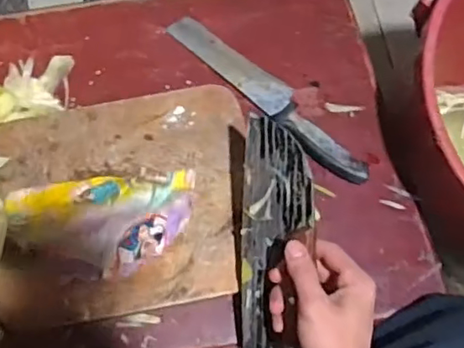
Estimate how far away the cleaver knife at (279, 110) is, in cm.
67.4
